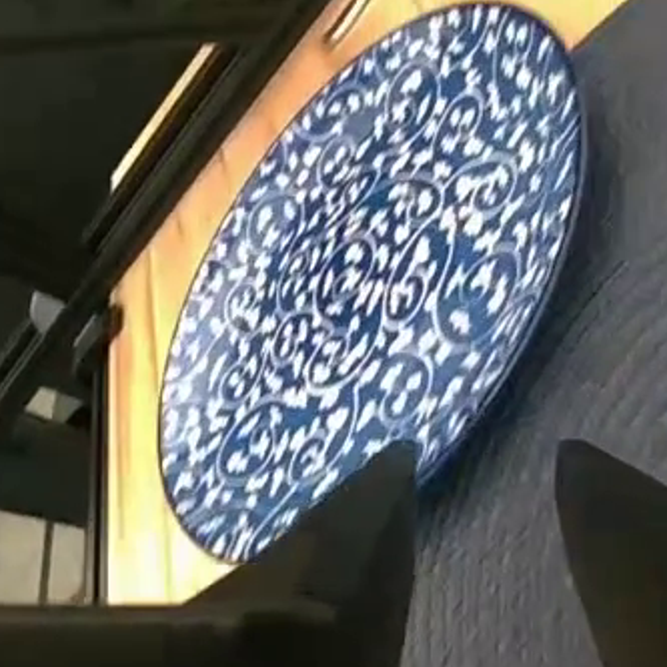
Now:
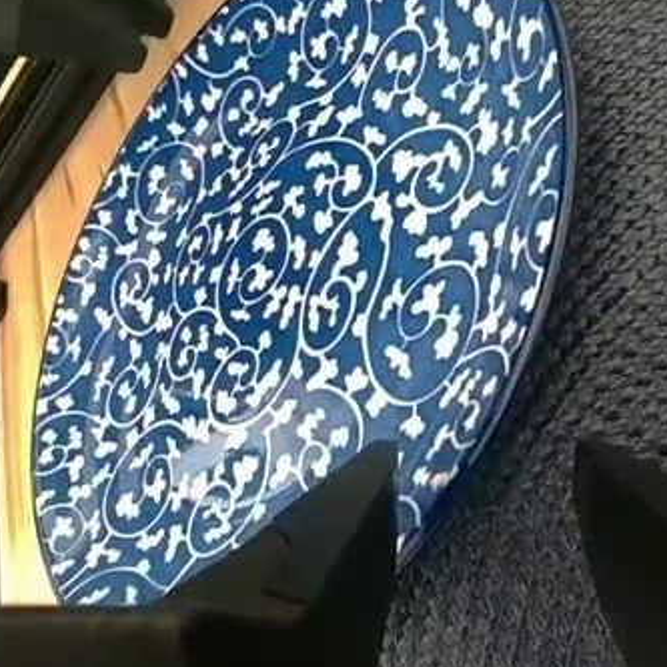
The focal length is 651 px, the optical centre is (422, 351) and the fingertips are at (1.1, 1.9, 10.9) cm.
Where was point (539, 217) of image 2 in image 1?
[561, 199]
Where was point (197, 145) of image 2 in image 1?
[298, 191]
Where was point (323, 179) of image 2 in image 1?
[401, 205]
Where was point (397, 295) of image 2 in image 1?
[459, 276]
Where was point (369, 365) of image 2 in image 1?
[437, 328]
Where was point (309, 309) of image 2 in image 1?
[390, 297]
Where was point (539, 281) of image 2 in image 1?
[557, 241]
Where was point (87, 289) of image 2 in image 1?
[204, 305]
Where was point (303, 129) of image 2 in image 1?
[385, 172]
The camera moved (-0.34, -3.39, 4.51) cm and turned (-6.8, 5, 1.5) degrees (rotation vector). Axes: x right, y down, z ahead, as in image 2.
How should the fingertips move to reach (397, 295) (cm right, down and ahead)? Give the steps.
Same point in image 1: (459, 276)
Lens distortion: small
Without the rotation = (459, 276) rotated by (6.8, -5, -1.5) degrees = (399, 196)
Shift in y = 196 − 295 = -99 px
Pixels from centre = 196 − 351 = -155 px
Depth = (focal length × move down − pixels from centre × move ahead) ÷ shift = (651 × (-3.39) − (-155) × 4.51) ÷ (-99) = (-2206.89 − (-699.05)) ÷ (-99) = -1507.84 ÷ (-99) = 15.2 cm
Right of the camera = (x − centre x) × depth ÷ focal length = (397 − 422) × 15.2 ÷ 651 = -0.6 cm
Down from the camera = (y − centre y) × depth ÷ focal length = (295 − 351) × 15.2 ÷ 651 = -1.3 cm
Offset = (right, down, depth) − fingertips = (-0.6, -1.3, 15.2) − (1.1, 1.9, 10.9) = (-1.7, -3.2, 4.3) cm
If I closed now, would that point be between the fingertips? no
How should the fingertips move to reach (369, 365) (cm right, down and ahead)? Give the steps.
Same point in image 1: (437, 328)
Lens distortion: small
Without the rotation = (437, 328) rotated by (6.8, -5, -1.5) degrees = (378, 250)
Shift in y = 250 − 365 = -115 px
Pixels from centre = 250 − 351 = -101 px
Depth = (focal length × move down − pixels from centre × move ahead) ÷ shift = (651 × (-3.39) − (-101) × 4.51) ÷ (-115) = (-2206.89 − (-455.51)) ÷ (-115) = -1751.38 ÷ (-115) = 15.2 cm
Right of the camera = (x − centre x) × depth ÷ focal length = (369 − 422) × 15.2 ÷ 651 = -1.2 cm
Down from the camera = (y − centre y) × depth ÷ focal length = (365 − 351) × 15.2 ÷ 651 = 0.3 cm
Offset = (right, down, depth) − fingertips = (-1.2, 0.3, 15.2) − (1.1, 1.9, 10.9) = (-2.3, -1.6, 4.3) cm
If I closed now, would that point be between the fingertips? no
